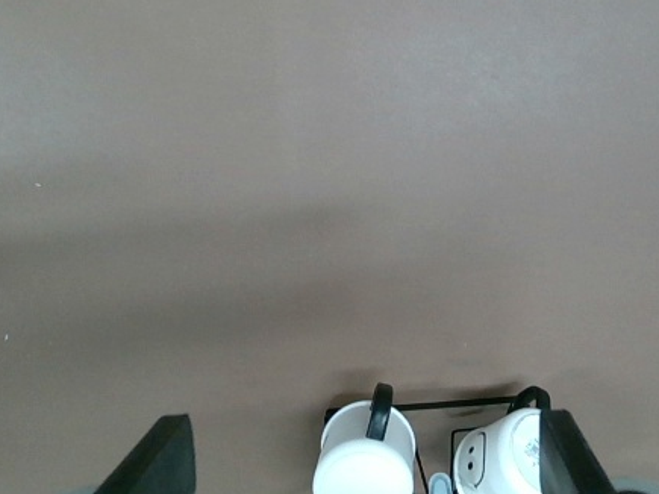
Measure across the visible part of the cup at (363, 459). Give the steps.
Real span ≈ 8.0 cm
Opposite edges: (319, 458), (412, 462)
Span in pixels = √((412 - 319)² + (462 - 458)²) = 93 px
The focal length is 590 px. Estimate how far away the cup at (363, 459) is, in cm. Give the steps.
Depth = focal length · real span / span in pixels = 590 · 8.0 / 93 = 50.8 cm
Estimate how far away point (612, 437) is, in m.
0.649
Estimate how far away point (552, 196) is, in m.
0.608
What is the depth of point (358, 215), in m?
0.605
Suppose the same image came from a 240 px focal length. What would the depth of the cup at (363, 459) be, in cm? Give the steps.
Depth = focal length · real span / span in pixels = 240 · 8.0 / 93 = 20.6 cm
